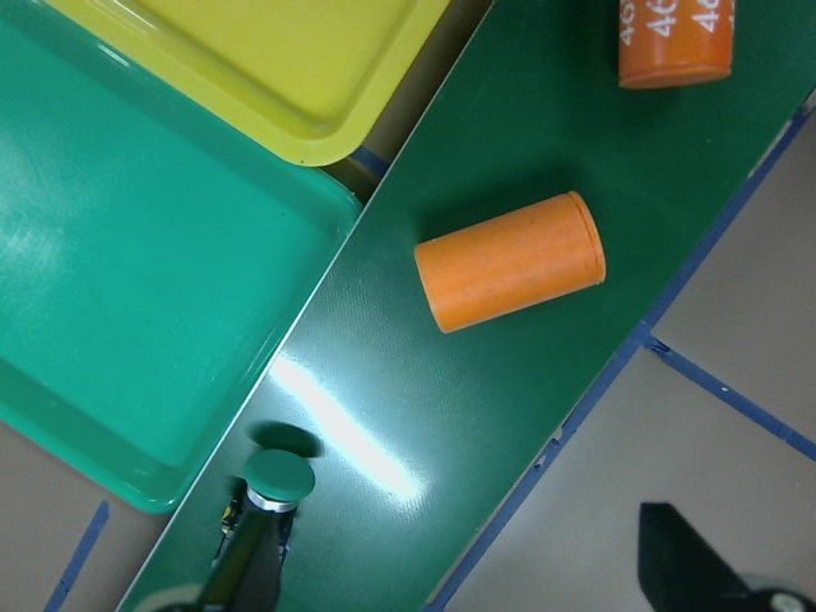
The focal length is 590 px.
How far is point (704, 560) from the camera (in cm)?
11.6
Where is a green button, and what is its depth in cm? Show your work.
Location: (278, 474)
Endpoints: (245, 476), (314, 476)
Size in the image = 314 - 245 = 69 px
True size ≈ 3.7 cm
Distance from the camera = focal length · true size / size in the image = 590 · 3.7 / 69 = 31.6 cm
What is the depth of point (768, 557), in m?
0.405
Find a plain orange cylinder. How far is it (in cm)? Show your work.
Location: (517, 260)
Endpoints: (424, 290), (597, 233)
Size in the image = √((597 - 424)² + (290 - 233)²) = 182 px
True size ≈ 7.9 cm
Distance from the camera = focal length · true size / size in the image = 590 · 7.9 / 182 = 25.6 cm
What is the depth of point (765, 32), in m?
0.277
